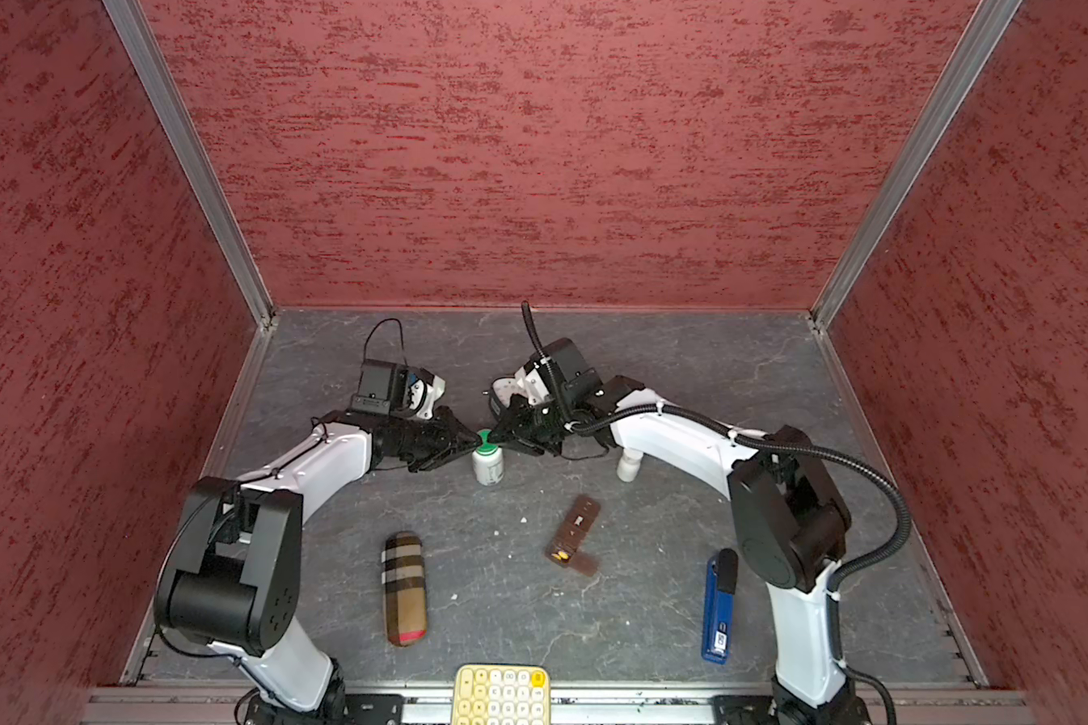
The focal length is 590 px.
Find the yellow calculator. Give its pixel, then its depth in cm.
(500, 724), 74.0 cm
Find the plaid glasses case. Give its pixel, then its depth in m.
(404, 553), 0.874 m
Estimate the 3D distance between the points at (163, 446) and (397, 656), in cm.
50.3
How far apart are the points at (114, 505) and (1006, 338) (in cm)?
126.3
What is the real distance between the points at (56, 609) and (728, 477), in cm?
80.6
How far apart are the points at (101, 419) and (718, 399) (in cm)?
99.0
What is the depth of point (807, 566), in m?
0.535
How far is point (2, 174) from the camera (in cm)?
63.9
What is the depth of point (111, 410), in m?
0.812
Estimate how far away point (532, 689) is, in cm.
76.7
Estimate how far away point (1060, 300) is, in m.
0.727
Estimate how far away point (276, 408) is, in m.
1.089
